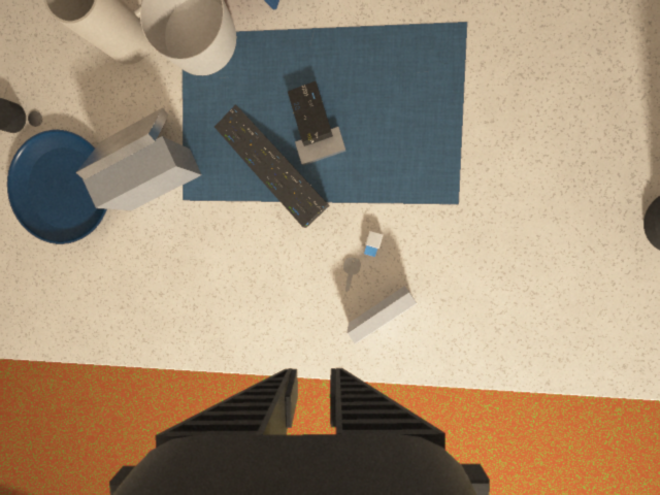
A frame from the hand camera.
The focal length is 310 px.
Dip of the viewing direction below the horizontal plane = 83 deg
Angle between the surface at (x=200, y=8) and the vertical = 90 deg
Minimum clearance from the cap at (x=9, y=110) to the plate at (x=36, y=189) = 3.3 cm
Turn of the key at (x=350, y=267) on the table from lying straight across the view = 78 deg
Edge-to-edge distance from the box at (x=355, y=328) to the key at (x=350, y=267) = 4.1 cm
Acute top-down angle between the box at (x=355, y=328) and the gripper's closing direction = 34 deg
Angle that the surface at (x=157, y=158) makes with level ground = 0 deg
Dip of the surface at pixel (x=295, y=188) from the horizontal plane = 9 deg
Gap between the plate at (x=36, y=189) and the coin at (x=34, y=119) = 2.4 cm
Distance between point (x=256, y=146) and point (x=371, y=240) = 22.0 cm
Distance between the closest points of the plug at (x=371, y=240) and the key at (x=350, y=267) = 1.3 cm
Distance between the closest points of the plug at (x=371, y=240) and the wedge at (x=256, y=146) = 7.0 cm
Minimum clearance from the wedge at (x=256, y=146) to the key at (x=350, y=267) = 7.5 cm
